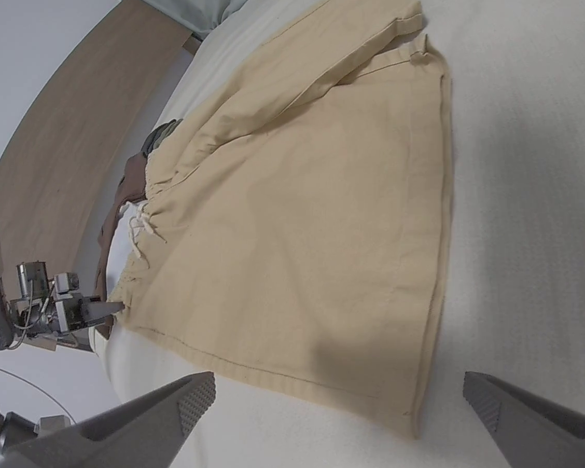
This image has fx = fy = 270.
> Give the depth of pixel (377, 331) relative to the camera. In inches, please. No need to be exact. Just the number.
5
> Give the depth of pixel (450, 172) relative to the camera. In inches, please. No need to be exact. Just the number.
5
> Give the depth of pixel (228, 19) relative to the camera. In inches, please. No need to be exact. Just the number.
40
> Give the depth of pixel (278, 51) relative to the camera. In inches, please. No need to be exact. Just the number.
14
